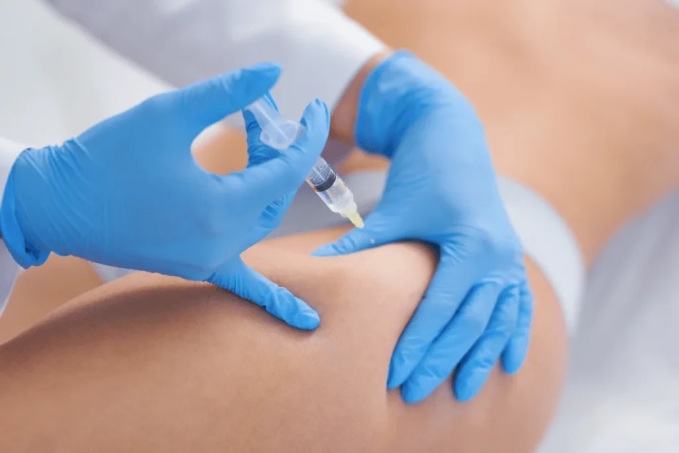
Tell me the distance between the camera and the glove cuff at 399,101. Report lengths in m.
0.584 m
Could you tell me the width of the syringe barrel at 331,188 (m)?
0.015 m
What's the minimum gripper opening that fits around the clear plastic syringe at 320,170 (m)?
0.012 m
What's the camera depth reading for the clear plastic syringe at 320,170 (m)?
0.471 m
